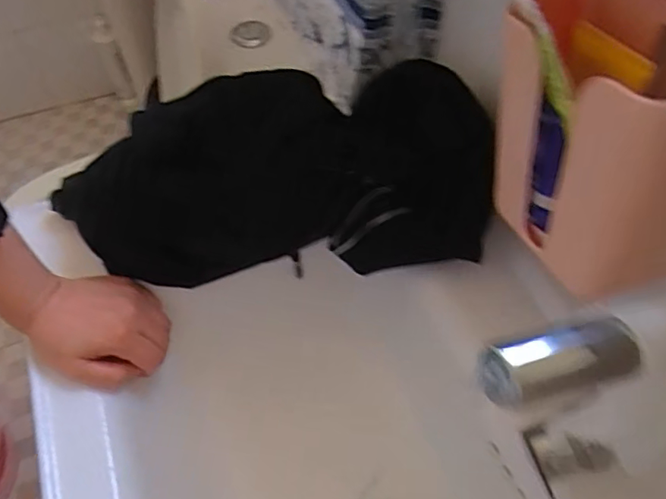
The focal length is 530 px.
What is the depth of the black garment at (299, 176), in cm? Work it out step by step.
Edge pixels: (51, 196), (492, 162)
Real size ≈ 41.1 cm
Size in pixels = √((492 − 51)² + (196 − 162)²) = 442 px
Depth = focal length × real size / size in pixels = 530 × 41.1 / 442 = 49.3 cm
